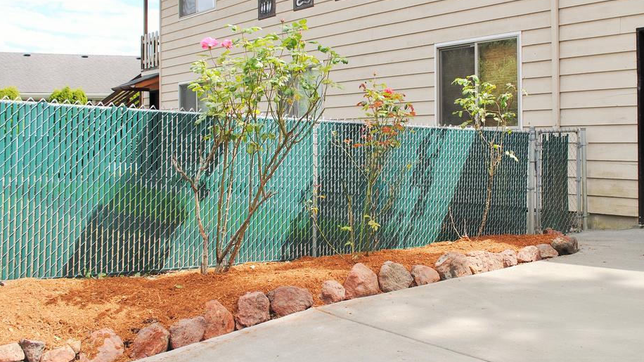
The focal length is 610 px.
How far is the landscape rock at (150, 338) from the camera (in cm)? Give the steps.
Edges: (132, 343), (169, 343)
True span ≈ 20.0 cm
Span in the image = 169 − 132 = 37 px
Distance = focal length × true span / span in the image = 610 × 20.0 / 37 = 329.7 cm
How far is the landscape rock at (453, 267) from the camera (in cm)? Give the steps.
Edges: (434, 267), (471, 267)
True span ≈ 30.0 cm
Span in the image = 471 − 434 = 37 px
Distance = focal length × true span / span in the image = 610 × 30.0 / 37 = 494.6 cm
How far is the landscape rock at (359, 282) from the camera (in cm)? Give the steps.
Edges: (343, 284), (378, 284)
True span ≈ 25.8 cm
Span in the image = 378 − 343 = 35 px
Distance = focal length × true span / span in the image = 610 × 25.8 / 35 = 449.7 cm
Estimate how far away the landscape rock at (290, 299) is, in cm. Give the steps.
Edges: (269, 304), (312, 294)
True span ≈ 28.6 cm
Span in the image = √((312 − 269)² + (304 − 294)²) = 44 px
Distance = focal length × true span / span in the image = 610 × 28.6 / 44 = 396.5 cm
